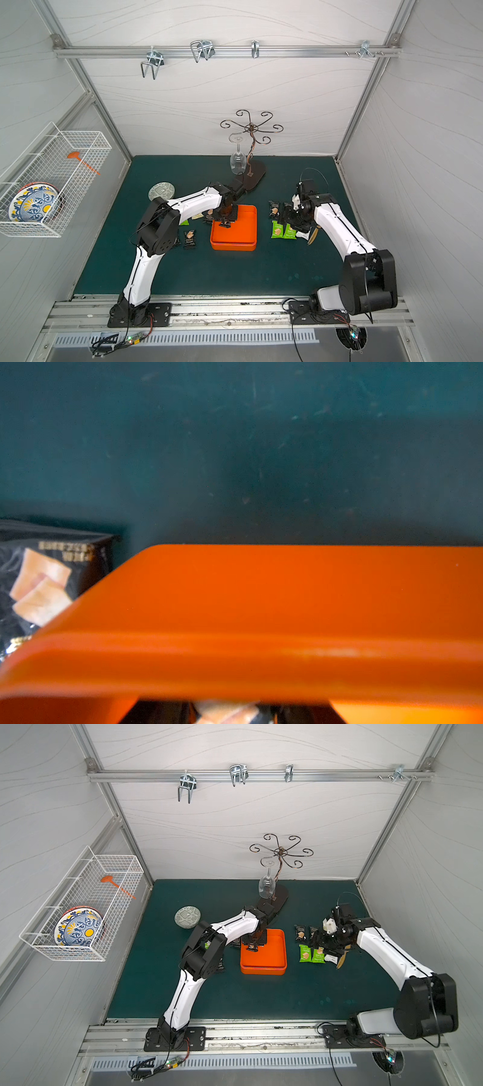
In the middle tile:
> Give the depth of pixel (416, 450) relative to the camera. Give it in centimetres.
The camera is 7.2 cm from pixel (416, 450).
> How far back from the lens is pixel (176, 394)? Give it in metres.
The camera is 0.068 m from pixel (176, 394).
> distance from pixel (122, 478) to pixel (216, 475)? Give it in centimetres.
Estimated: 3.7 cm.
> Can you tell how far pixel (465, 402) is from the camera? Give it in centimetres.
The camera is 6.8 cm from pixel (465, 402).
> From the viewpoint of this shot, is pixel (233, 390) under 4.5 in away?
Yes
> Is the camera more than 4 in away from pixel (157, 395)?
No
